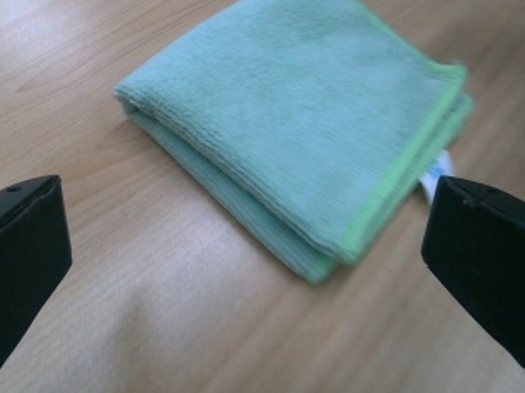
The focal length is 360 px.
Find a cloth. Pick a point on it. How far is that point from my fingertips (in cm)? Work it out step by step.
Where the fingertips would meet: pixel (256, 213), depth ≈ 11.2 cm
Cloth: pixel (304, 119), depth ≈ 15.1 cm
Forward = object depth − fingertip depth = 15.1 − 11.2 = 3.9 cm
Right of the fingertips ≈ 2.4 cm
Down from the fingertips ≈ -3.7 cm
Straight-line distance = √(forward² + right² + down²) = √(3.9² + 2.4² + (-3.7)²) = 5.9 cm
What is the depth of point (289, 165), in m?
0.139
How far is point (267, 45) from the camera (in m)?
0.166
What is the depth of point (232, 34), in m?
0.165
